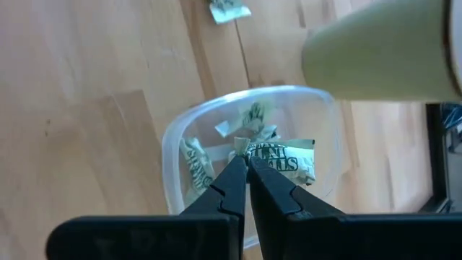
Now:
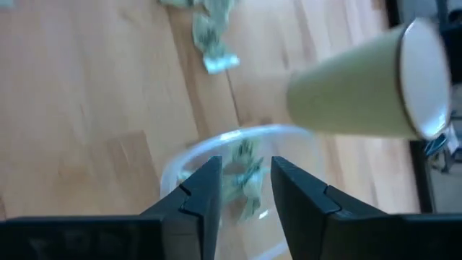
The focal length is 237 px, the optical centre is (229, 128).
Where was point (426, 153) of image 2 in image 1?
[446, 126]
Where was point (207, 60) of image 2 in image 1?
[214, 7]
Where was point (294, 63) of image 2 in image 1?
[310, 19]
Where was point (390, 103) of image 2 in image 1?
[431, 56]
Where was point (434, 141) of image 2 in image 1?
[454, 115]
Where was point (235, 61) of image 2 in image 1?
[246, 11]
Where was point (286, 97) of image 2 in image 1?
[301, 58]
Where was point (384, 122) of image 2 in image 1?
[418, 80]
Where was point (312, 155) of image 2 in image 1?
[327, 123]
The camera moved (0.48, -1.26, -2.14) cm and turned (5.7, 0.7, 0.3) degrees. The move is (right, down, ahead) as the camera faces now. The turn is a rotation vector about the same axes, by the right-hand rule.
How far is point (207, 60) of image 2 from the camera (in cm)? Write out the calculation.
Same point in image 1: (214, 7)
Lens distortion: small
Corrected for the turn = (214, 7) rotated by (-5.7, -0.7, -0.3) degrees = (211, 35)
Disparity in y = 35 - 60 = -25 px
Pixels from centre = 35 - 128 = -93 px
Depth = (focal length · move down - pixels from centre · move ahead) / disparity = (237 · (-1.26) - (-93) · (-2.14)) / (-25) = (-298.62 - 199.02) / (-25) = -497.64 / (-25) = 19.9 cm
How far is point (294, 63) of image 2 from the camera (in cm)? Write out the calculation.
Same point in image 1: (310, 19)
Lens distortion: small
Corrected for the turn = (310, 19) rotated by (-5.7, -0.7, -0.3) degrees = (303, 46)
Disparity in y = 46 - 63 = -17 px
Pixels from centre = 46 - 128 = -82 px
Depth = (focal length · move down - pixels from centre · move ahead) / disparity = (237 · (-1.26) - (-82) · (-2.14)) / (-17) = (-298.62 - 175.48) / (-17) = -474.1 / (-17) = 27.9 cm
